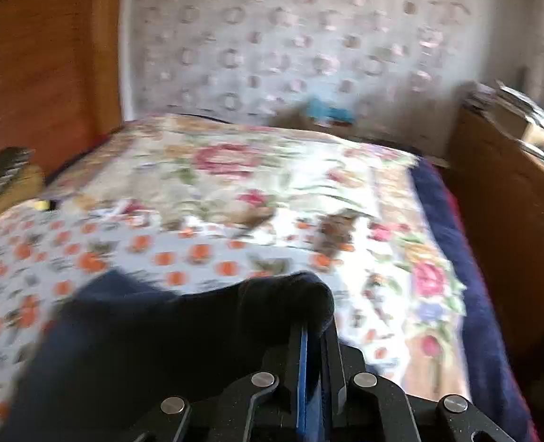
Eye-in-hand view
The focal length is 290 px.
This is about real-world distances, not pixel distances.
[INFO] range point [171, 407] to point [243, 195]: 83 centimetres.
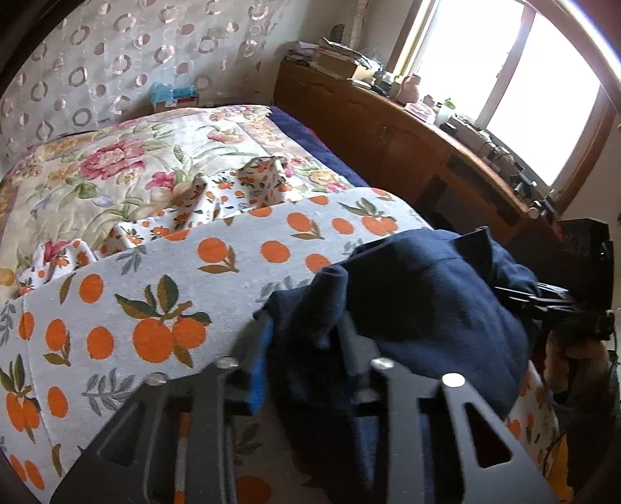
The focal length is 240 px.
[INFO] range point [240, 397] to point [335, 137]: 158 centimetres.
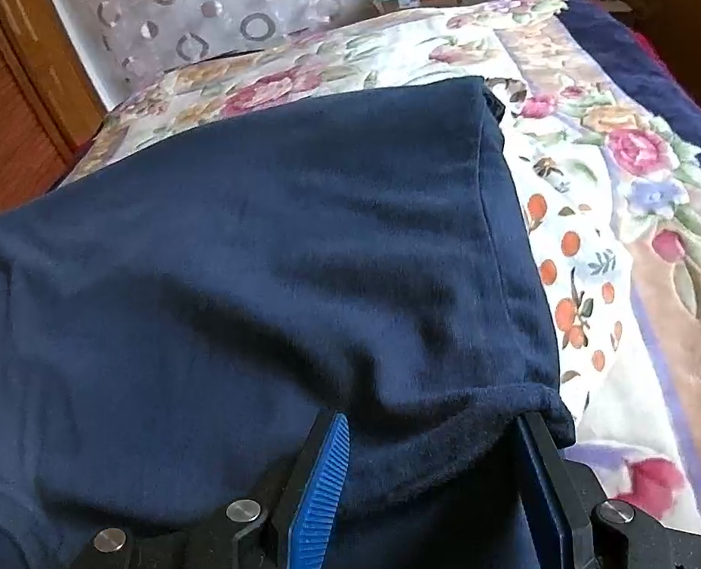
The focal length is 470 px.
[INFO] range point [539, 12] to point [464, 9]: 21 centimetres.
